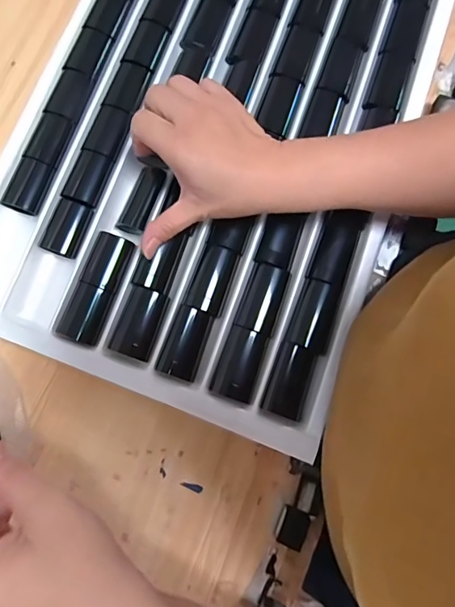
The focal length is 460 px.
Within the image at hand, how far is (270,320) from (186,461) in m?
0.135

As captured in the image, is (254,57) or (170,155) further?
(254,57)

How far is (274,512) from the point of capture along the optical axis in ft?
1.293

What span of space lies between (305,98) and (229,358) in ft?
0.825

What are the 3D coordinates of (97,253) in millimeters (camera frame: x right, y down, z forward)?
(-112, -43, 385)

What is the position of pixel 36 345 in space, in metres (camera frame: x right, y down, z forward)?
(-0.156, 0.033, 0.371)

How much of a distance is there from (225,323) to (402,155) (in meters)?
0.186

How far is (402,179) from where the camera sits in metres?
0.334

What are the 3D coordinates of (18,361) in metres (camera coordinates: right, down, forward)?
(-0.176, 0.047, 0.381)

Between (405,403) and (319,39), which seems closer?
(405,403)

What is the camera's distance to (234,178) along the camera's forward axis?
34.0 cm

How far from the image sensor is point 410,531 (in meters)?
0.194

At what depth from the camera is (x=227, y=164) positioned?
338 millimetres

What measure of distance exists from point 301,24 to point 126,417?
0.399m

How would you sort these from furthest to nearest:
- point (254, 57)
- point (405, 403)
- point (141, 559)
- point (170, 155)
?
point (254, 57), point (141, 559), point (170, 155), point (405, 403)

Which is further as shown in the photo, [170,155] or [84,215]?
[84,215]

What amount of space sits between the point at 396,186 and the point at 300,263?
0.331 feet

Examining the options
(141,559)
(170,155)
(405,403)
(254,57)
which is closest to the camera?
(405,403)

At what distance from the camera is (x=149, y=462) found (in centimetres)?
38.8

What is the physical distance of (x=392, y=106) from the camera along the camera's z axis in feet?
1.366

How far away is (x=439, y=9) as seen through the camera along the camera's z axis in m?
0.447

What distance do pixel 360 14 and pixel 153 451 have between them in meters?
0.445

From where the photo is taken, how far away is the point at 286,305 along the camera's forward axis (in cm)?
39.6
